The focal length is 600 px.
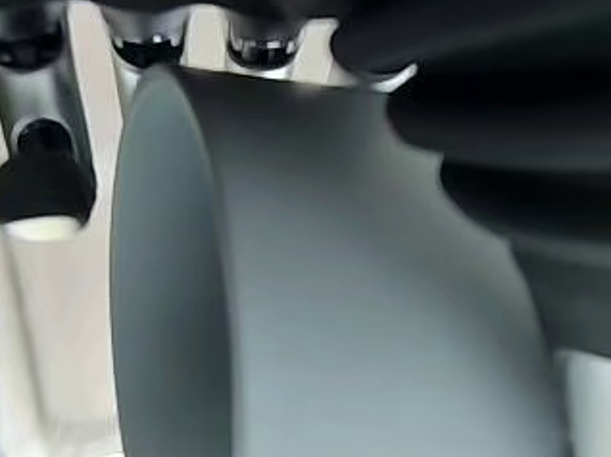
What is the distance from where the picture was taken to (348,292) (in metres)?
0.08

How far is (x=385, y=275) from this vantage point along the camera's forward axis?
84 millimetres

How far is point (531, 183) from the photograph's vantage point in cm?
6.6

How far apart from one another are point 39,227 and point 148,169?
0.091 feet

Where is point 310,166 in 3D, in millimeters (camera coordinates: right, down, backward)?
(0, -9, -88)

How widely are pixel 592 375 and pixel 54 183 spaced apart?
9.7cm

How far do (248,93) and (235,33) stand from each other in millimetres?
27

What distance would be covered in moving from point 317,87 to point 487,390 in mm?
53

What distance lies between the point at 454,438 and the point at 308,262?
3.2cm

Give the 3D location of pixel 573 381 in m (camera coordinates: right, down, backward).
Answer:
(0.035, 0.020, -0.081)

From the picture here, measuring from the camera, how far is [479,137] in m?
0.06

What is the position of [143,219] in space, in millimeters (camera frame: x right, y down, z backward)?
(-39, -2, -143)

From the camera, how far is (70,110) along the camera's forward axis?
0.12m

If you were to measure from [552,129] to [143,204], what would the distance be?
4.01 inches

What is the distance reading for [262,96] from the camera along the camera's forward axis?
0.317ft

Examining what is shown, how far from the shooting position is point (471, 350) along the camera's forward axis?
8.5 centimetres

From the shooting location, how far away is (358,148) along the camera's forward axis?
0.09 m

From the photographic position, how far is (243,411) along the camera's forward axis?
0.07m
